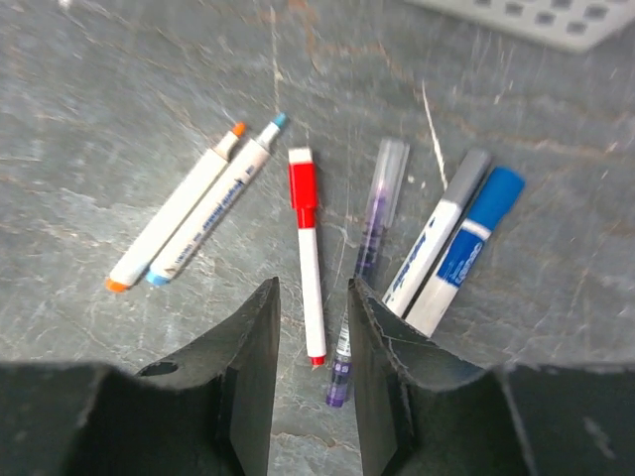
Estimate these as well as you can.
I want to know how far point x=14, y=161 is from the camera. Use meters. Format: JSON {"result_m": 0.238}
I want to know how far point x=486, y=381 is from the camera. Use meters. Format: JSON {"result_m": 0.034}
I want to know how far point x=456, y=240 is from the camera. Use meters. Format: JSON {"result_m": 0.212}
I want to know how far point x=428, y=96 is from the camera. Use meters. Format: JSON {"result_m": 0.223}
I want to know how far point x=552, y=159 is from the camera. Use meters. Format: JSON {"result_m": 0.219}
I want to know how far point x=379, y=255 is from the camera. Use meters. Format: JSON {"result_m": 0.225}
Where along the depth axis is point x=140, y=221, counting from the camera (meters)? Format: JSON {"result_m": 0.234}
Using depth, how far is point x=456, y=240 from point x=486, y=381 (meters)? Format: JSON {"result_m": 0.186}
